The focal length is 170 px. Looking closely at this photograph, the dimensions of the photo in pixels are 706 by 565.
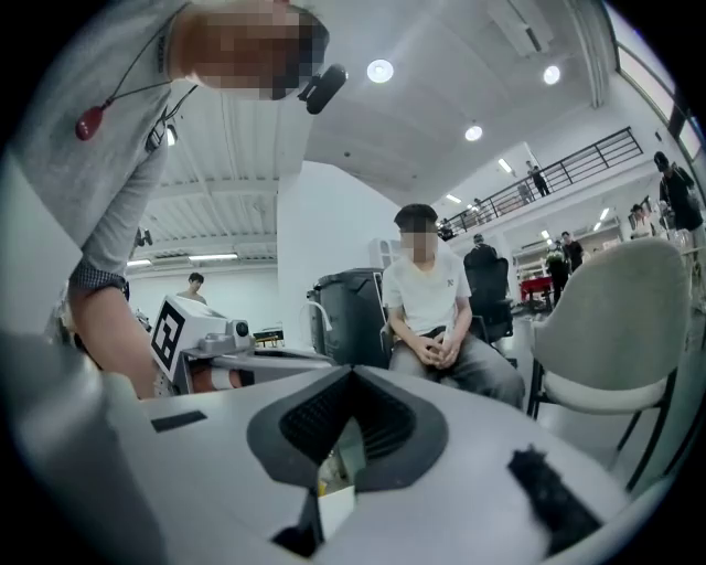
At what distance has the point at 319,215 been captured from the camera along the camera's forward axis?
256.3 centimetres

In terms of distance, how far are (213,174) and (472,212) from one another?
7290 millimetres

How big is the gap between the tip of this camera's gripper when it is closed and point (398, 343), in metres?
0.678

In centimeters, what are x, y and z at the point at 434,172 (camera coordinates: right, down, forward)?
(316.8, -433.5, 554.4)

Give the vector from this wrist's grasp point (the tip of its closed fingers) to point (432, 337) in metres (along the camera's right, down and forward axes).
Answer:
(0.343, 0.184, 0.547)

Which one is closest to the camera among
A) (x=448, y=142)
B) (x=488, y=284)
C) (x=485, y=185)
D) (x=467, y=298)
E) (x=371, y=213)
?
(x=467, y=298)

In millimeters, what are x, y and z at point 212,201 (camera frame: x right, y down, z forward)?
(-1977, -1120, 1763)

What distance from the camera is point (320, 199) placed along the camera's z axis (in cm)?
263.7

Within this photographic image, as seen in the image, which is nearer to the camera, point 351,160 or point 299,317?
point 299,317

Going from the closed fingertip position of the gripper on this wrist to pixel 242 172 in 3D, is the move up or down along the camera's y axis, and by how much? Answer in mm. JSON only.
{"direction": "up", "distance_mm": 1445}

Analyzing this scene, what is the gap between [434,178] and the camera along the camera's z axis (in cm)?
564.1

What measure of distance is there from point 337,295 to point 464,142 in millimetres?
6878

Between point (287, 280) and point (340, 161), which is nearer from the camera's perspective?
point (287, 280)

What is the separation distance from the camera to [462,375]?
1.455ft

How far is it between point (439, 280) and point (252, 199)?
9.087 feet

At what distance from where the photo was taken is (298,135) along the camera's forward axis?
1.199 m

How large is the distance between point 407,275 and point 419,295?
0.399 feet

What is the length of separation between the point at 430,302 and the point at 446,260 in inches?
9.69

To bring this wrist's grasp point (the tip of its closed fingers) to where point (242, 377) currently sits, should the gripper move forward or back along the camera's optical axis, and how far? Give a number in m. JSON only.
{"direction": "forward", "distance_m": 0.025}

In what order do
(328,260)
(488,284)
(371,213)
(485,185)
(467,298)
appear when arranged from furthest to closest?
(485,185) → (371,213) → (328,260) → (488,284) → (467,298)

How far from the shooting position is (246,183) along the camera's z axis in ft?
5.835

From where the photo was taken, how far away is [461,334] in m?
0.565

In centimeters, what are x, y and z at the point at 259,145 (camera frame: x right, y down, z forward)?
(-103.6, -149.8, 136.9)

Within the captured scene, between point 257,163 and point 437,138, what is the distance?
558.5 centimetres

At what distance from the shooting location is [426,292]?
0.777 m

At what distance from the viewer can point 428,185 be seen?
594.2 cm
